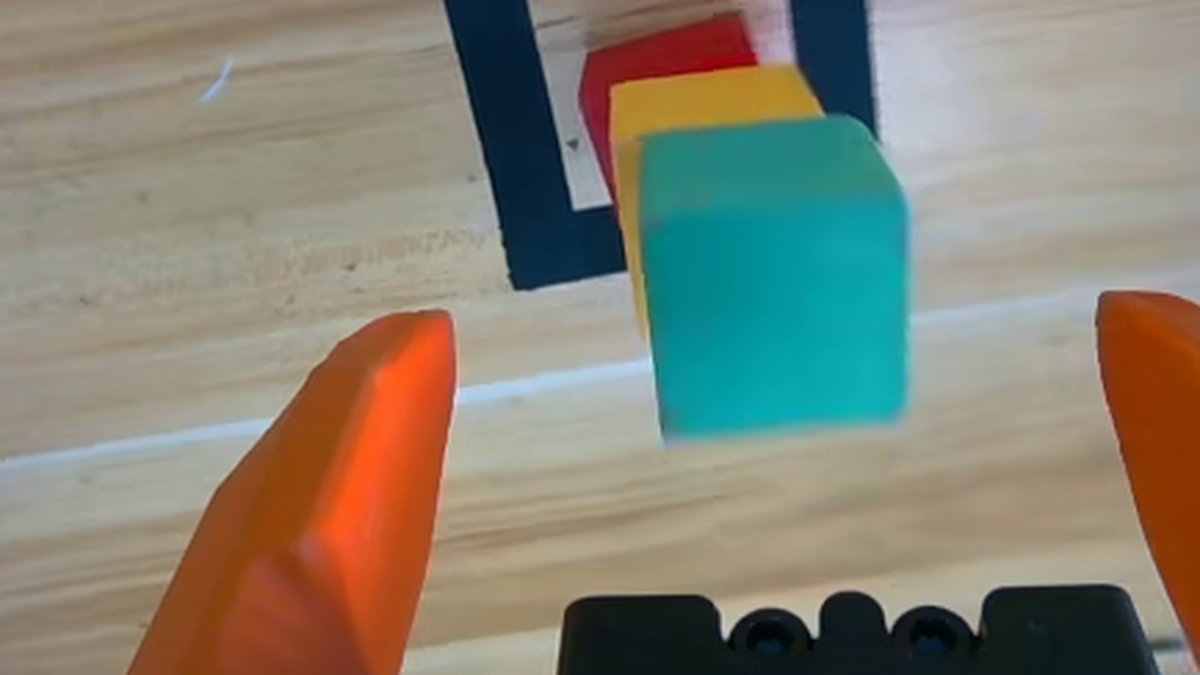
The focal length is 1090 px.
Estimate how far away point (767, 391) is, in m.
0.173
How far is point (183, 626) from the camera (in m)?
0.085
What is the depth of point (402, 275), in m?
0.291
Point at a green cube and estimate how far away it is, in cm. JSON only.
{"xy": [775, 272], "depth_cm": 16.4}
